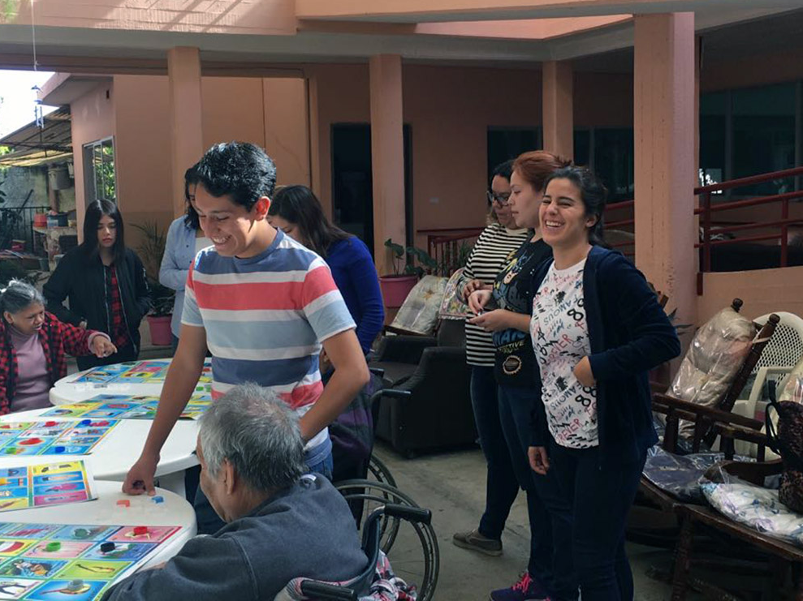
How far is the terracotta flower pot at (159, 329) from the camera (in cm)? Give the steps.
Opposite edges: (159, 316), (159, 346)
Real size ≈ 32.1 cm
Size in pixels = 346 - 316 = 30 px
Focal length ≈ 870 px
Depth = focal length × real size / size in pixels = 870 × 32.1 / 30 = 930.9 cm
